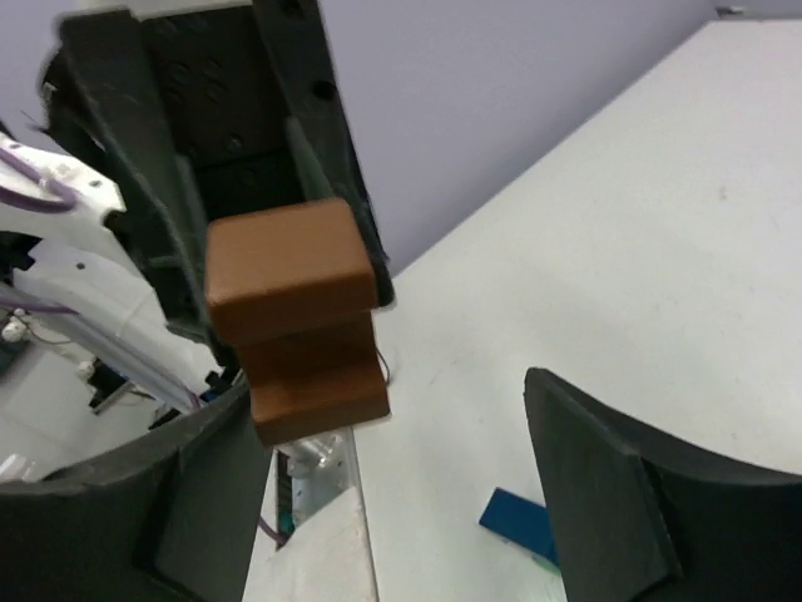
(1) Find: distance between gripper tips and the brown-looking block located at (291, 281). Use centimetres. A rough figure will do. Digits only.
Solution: 6
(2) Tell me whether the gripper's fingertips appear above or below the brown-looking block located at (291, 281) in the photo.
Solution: below
